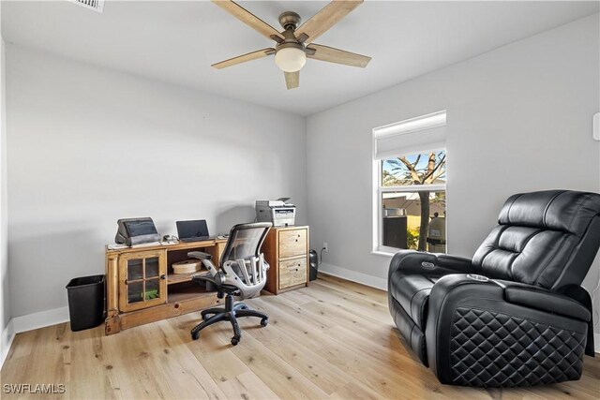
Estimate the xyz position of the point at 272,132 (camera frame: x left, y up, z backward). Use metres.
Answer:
(0.40, 0.98, -4.08)

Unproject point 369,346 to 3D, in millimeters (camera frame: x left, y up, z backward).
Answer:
(-525, -1100, -2111)

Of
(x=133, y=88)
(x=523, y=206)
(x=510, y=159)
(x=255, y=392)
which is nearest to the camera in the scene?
(x=255, y=392)

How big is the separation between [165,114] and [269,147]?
1407 mm

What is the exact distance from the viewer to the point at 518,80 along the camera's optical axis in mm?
2359

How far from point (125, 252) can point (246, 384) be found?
1.54m

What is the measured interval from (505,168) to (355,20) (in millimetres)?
1769

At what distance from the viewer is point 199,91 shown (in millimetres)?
3400

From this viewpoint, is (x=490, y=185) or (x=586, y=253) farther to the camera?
(x=490, y=185)

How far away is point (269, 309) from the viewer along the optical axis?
2.85m

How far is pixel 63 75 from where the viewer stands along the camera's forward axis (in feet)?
8.50

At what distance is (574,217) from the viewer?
1.66m

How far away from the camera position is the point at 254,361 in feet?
6.34

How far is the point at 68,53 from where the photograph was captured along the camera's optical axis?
8.30ft

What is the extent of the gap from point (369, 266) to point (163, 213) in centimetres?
255

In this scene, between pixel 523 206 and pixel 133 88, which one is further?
pixel 133 88

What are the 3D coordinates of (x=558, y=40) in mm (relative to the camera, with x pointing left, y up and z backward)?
(-1991, 1228, -2164)

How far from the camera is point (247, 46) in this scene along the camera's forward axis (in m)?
2.43

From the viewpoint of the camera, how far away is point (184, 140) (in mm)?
3283

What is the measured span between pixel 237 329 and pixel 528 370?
1.88 m

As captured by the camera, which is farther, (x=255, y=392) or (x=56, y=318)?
(x=56, y=318)

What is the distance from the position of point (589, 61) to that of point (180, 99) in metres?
3.70

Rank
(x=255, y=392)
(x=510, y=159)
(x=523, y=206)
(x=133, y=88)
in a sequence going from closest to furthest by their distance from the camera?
(x=255, y=392) → (x=523, y=206) → (x=510, y=159) → (x=133, y=88)
